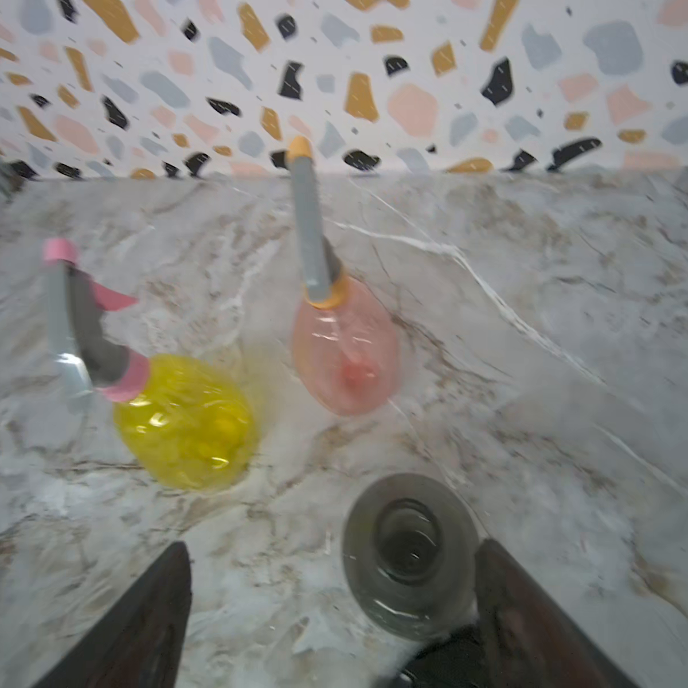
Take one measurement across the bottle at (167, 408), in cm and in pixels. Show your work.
Real size: about 18.0 cm
Edge pixels: (47, 305), (241, 472)
Size in pixels = sqrt((241 - 47)^2 + (472 - 305)^2) = 256 px
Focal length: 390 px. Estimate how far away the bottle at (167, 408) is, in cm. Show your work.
Distance from the camera = focal length * real size / size in pixels = 390 * 18.0 / 256 = 27.4 cm
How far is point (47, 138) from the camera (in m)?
0.595
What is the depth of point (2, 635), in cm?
30.2
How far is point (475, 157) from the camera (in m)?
0.469
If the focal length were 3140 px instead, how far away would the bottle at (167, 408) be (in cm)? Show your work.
Distance from the camera = focal length * real size / size in pixels = 3140 * 18.0 / 256 = 220.8 cm
